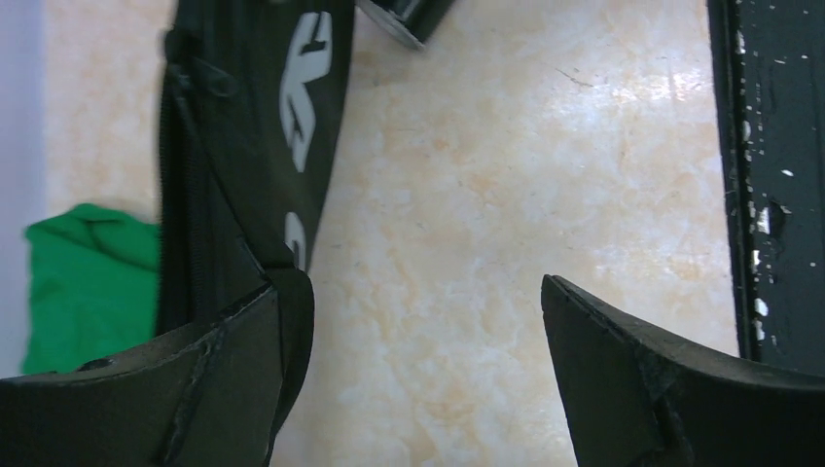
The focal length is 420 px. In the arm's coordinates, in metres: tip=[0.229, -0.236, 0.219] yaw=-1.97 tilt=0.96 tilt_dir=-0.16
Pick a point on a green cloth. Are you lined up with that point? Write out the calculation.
Green cloth: pixel (92, 294)
Going straight down, the gripper lands at: (502, 270)
Error right in the picture: about -0.395 m
Error up in the picture: about -0.027 m
Picture right, in the arm's axes = (cos(yaw), sin(yaw)) = (cos(-1.97), sin(-1.97)) = (-0.389, -0.921)
Picture up, in the arm's axes = (-sin(yaw), cos(yaw)) = (0.921, -0.389)
Move = error right * picture right + error up * picture up = -0.395 * (-0.389, -0.921) + (-0.027) * (0.921, -0.389) = (0.129, 0.374) m
Goal = tip + move = (0.229, -0.236) + (0.129, 0.374) = (0.358, 0.138) m
Length of the move = sqrt(0.129^2 + 0.374^2) = 0.396 m
Lined up (within 0.02 m)? 0.396 >= 0.02, so no
